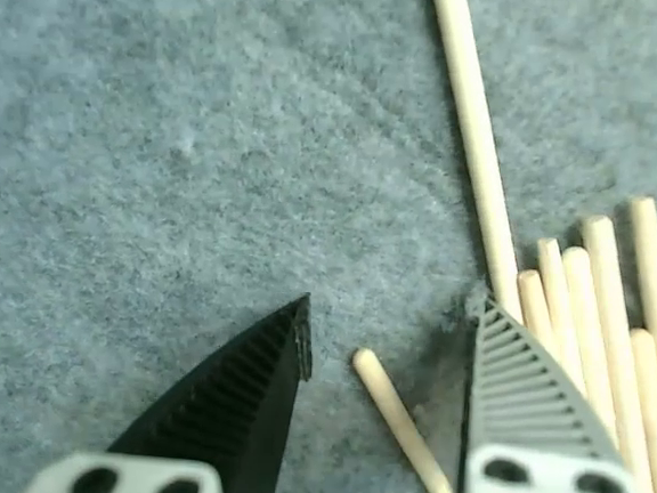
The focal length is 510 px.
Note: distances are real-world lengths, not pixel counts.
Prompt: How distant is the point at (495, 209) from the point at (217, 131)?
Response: 5.9cm

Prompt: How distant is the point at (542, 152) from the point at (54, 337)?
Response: 11.3cm

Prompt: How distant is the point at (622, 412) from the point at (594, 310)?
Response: 2.7cm

